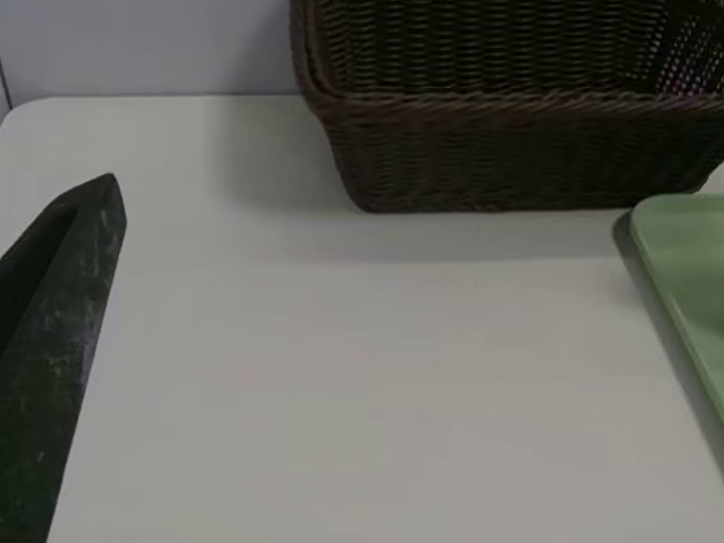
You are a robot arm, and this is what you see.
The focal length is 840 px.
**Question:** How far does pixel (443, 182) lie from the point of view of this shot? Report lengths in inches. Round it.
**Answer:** Roughly 20 in from the viewpoint.

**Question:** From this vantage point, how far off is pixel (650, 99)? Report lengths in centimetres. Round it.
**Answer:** Approximately 46 cm.

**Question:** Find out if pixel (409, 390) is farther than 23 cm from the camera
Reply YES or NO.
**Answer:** YES

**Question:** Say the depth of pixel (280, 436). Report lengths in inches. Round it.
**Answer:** 16 in or so.

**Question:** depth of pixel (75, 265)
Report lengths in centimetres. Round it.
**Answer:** 10 cm, roughly.

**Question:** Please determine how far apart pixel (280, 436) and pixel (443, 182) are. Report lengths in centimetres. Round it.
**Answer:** I get 20 cm.

